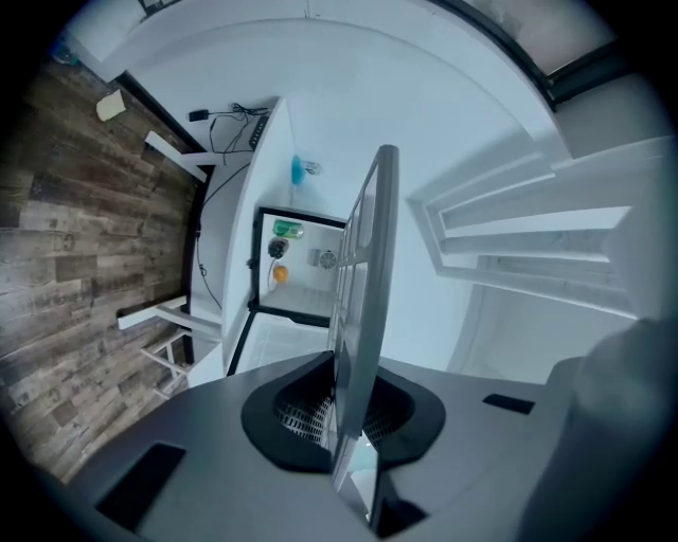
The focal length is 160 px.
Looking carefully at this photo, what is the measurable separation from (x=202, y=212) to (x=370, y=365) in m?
1.35

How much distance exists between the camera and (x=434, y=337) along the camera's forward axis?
1.21 meters

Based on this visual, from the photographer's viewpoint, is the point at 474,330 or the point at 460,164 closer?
the point at 460,164

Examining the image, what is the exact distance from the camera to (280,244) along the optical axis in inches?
23.41

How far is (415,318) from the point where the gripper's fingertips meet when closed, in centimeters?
124.3

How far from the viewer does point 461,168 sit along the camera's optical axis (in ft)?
1.98

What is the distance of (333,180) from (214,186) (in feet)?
2.76

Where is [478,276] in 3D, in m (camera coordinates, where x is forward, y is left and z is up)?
(0.792, -0.852, -0.022)

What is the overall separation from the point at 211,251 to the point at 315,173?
2.819 feet

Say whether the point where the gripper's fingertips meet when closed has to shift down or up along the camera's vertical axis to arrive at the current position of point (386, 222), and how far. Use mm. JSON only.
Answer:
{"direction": "up", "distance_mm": 74}

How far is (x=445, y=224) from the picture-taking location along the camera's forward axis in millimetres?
1114

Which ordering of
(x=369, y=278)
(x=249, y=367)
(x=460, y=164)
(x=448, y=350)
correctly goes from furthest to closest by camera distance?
(x=448, y=350), (x=460, y=164), (x=249, y=367), (x=369, y=278)

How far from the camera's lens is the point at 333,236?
72.7cm

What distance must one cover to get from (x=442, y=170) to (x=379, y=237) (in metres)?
0.97

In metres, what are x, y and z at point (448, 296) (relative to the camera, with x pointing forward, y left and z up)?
(1.186, -0.931, -0.201)

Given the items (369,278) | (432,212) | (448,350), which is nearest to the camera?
(369,278)

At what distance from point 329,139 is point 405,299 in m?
1.11

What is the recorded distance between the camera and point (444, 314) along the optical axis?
1200 millimetres

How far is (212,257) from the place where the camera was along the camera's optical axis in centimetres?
92.8

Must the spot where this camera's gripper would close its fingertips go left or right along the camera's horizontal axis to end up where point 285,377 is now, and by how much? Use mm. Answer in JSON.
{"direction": "left", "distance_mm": 34}

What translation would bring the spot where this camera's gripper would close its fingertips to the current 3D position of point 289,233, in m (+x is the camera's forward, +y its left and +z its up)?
(0.468, 0.189, 0.203)

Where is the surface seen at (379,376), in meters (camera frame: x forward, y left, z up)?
(0.070, -0.021, -0.051)

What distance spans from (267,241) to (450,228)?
4.174ft

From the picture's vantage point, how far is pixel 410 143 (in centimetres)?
56.2

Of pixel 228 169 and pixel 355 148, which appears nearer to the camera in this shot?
pixel 355 148

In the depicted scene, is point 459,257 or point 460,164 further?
point 459,257

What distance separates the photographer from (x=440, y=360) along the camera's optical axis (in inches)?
49.68
